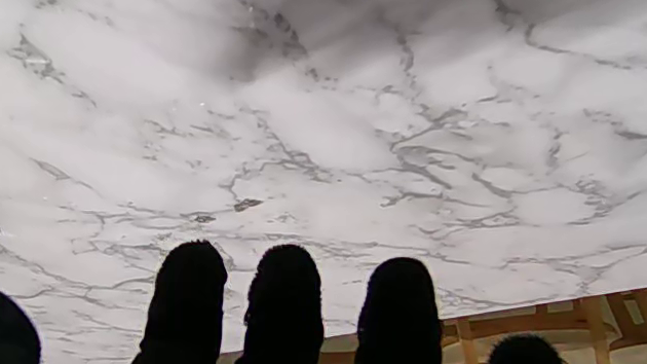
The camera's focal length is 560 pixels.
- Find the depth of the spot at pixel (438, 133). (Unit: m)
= 0.205
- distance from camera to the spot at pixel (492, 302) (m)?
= 0.427
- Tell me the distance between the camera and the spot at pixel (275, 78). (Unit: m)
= 0.169
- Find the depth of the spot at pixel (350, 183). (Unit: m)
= 0.234
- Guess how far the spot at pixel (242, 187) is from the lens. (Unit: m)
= 0.231
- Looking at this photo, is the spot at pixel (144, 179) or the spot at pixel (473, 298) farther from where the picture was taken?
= spot at pixel (473, 298)
